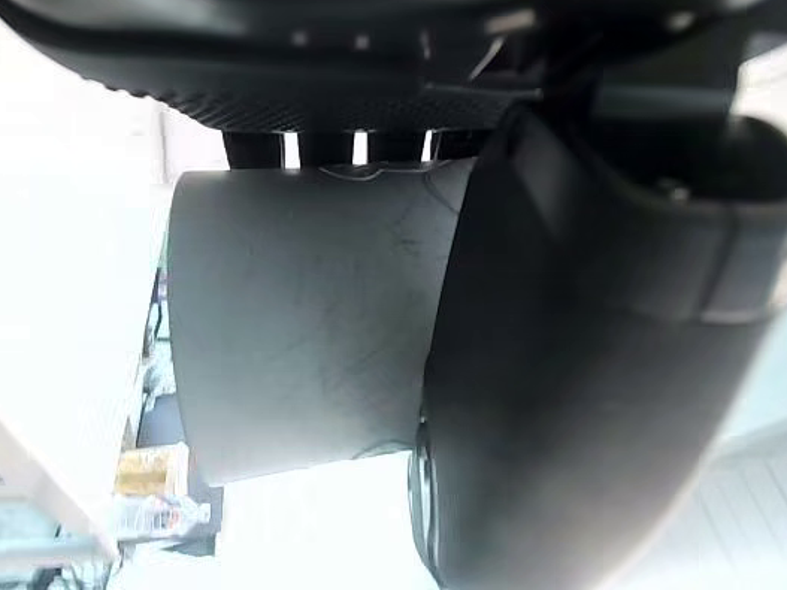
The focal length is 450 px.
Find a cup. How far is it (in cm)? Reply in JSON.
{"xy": [303, 323], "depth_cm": 8.4}
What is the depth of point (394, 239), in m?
0.091
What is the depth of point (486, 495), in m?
0.066
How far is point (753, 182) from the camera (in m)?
0.043
